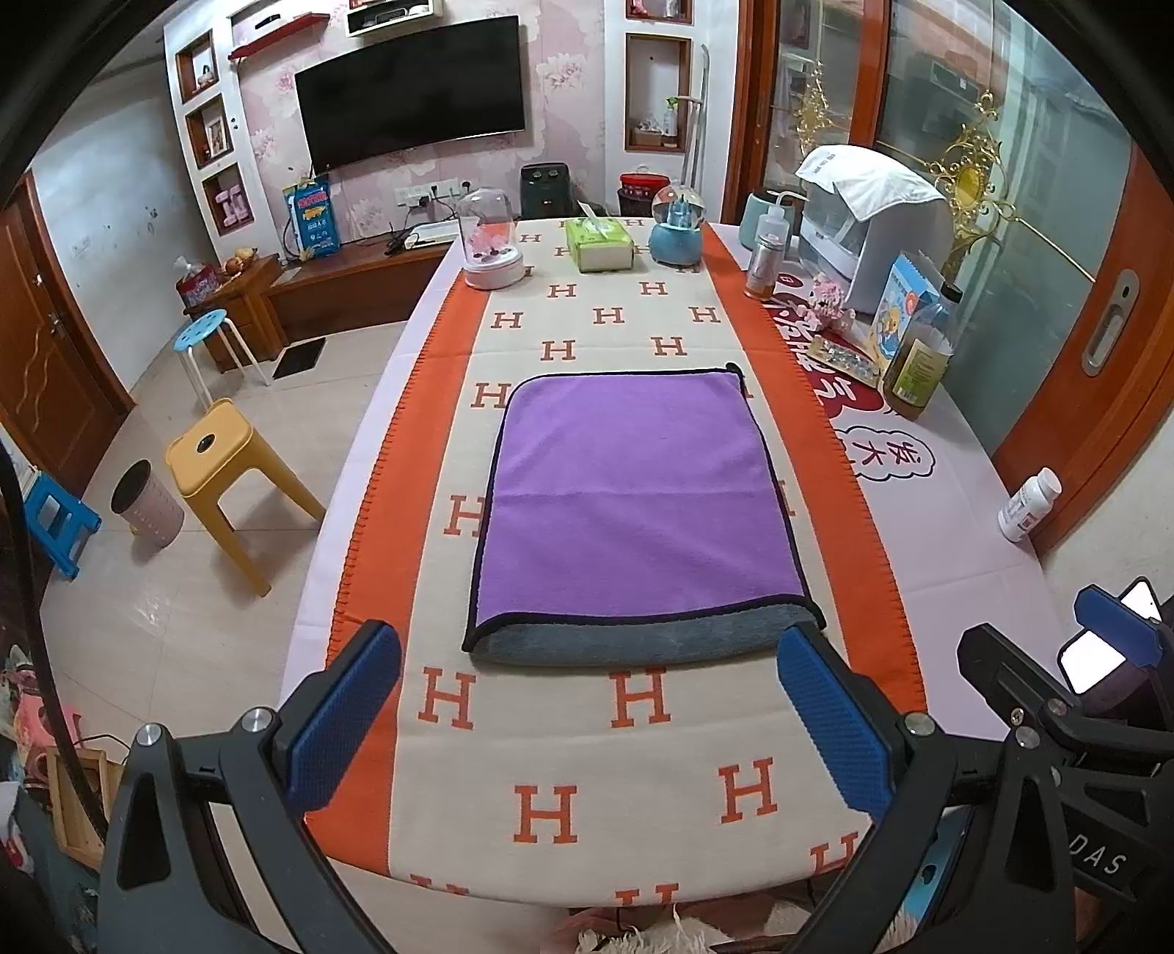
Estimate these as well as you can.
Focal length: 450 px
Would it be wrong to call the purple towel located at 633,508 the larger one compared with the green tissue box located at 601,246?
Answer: No.
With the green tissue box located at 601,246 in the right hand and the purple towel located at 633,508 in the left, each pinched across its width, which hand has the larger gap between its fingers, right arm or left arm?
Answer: Left arm.
